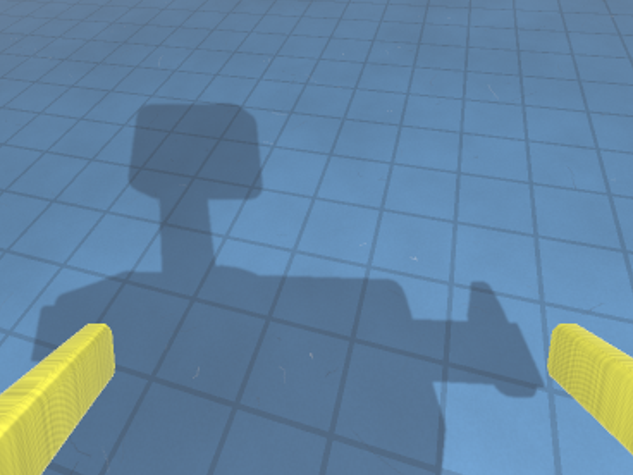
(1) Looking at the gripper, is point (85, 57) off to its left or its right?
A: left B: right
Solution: A: left
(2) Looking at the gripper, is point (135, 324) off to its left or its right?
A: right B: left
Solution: B: left
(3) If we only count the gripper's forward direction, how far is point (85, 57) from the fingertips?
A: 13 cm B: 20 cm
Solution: B: 20 cm
